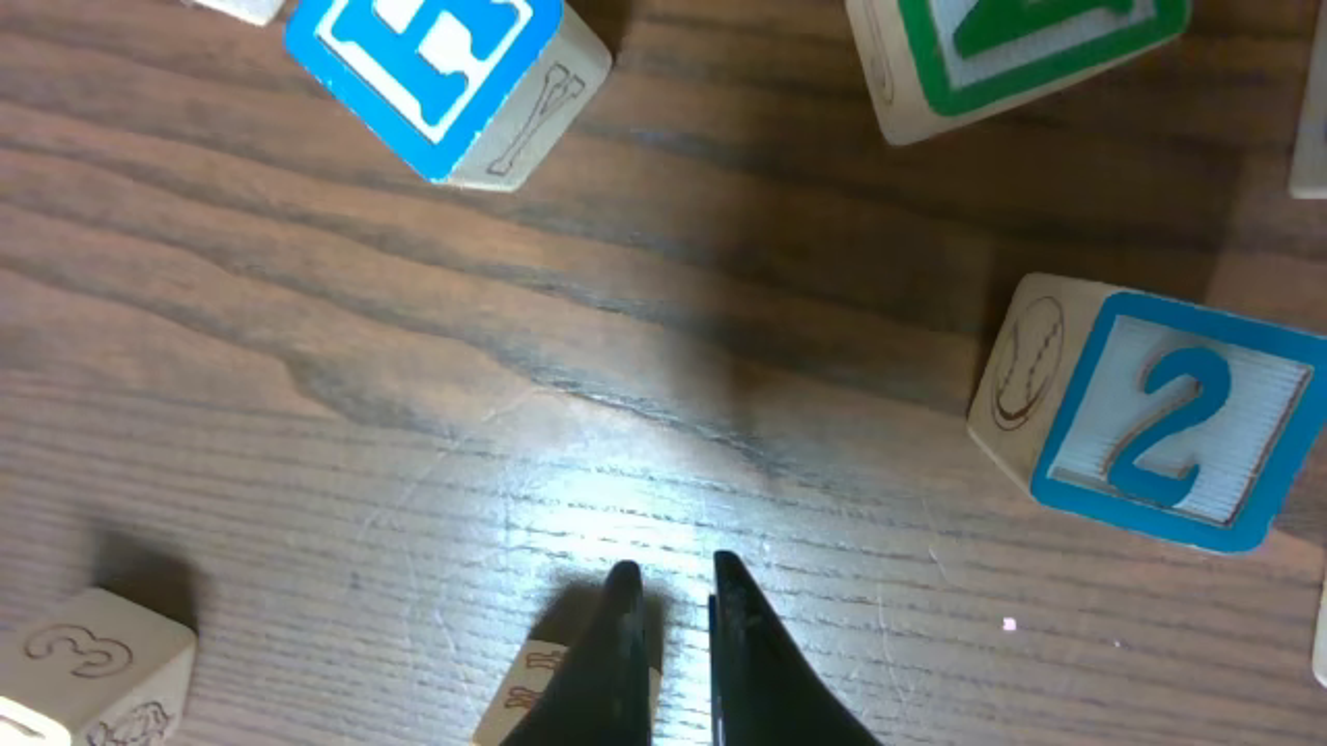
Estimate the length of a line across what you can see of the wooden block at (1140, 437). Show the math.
Actual size ~ 3.0 cm
Edges: (1119, 525), (1175, 302)
Size in pixels = sqrt((1175 - 1119)**2 + (525 - 302)**2) = 230 px
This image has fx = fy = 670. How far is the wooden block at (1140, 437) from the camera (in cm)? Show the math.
Distance = focal length * actual size / size in pixels = 670 * 3.0 / 230 = 8.7 cm
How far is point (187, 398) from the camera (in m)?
0.141
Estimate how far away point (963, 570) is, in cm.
12.4
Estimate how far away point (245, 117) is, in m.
0.126
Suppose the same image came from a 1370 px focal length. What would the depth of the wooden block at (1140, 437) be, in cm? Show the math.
Distance = focal length * actual size / size in pixels = 1370 * 3.0 / 230 = 17.9 cm
